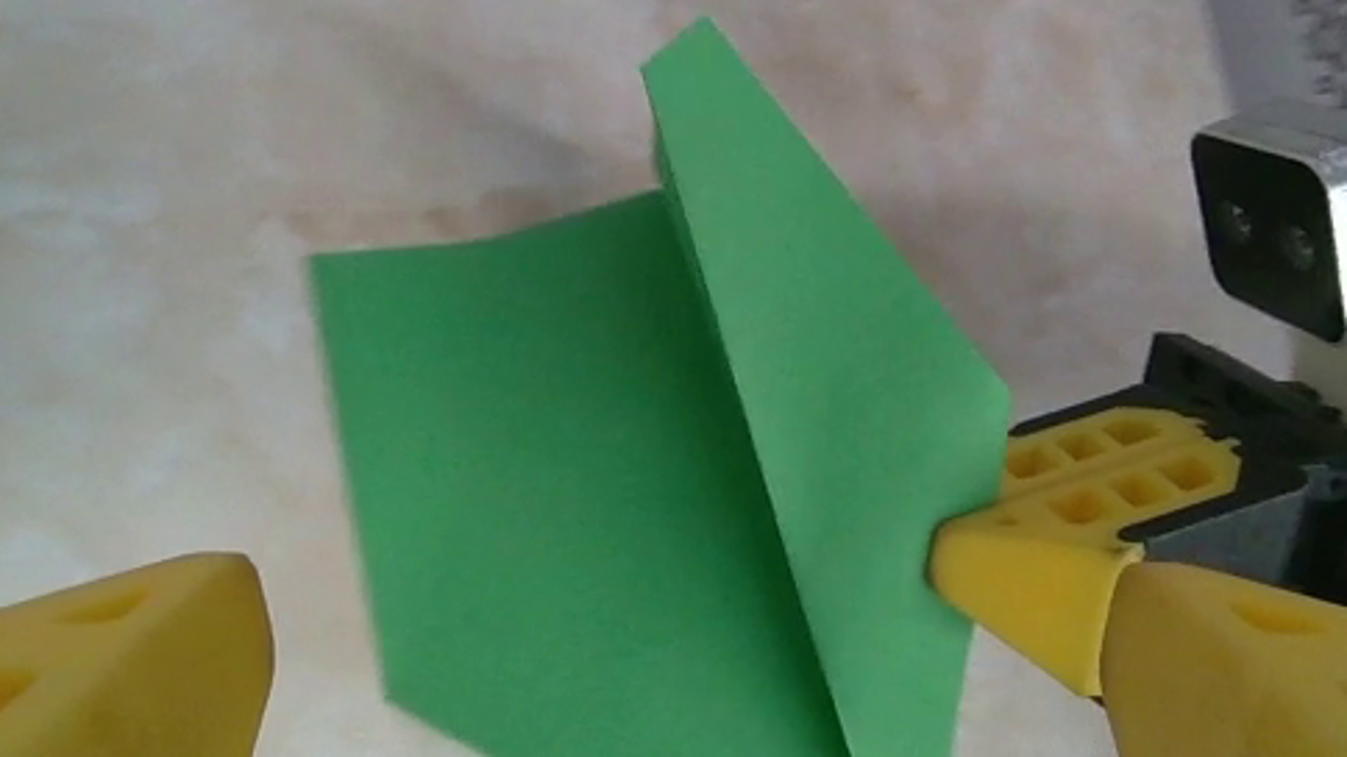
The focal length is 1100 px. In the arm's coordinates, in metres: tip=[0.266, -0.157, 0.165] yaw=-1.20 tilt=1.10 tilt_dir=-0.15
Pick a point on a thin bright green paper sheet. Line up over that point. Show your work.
Thin bright green paper sheet: at (669, 429)
Where the gripper would land: (86, 654)
Error right in the picture ≈ 0.125 m
Error up in the picture ≈ 0.059 m
Picture right, in the arm's axes = (cos(yaw), sin(yaw)) = (cos(-1.20), sin(-1.20)) = (0.362, -0.932)
Picture up, in the arm's axes = (-sin(yaw), cos(yaw)) = (0.932, 0.362)
Move = error right × picture right + error up × picture up = 0.125 × (0.362, -0.932) + 0.059 × (0.932, 0.362) = (0.100, -0.095) m
Target = tip + move = (0.266, -0.157) + (0.100, -0.095) = (0.366, -0.252) m
Distance to move = √(0.100² + (-0.095)²) = 0.138 m
Already lined up (within 0.02 m)? 0.138 ≥ 0.02, so no
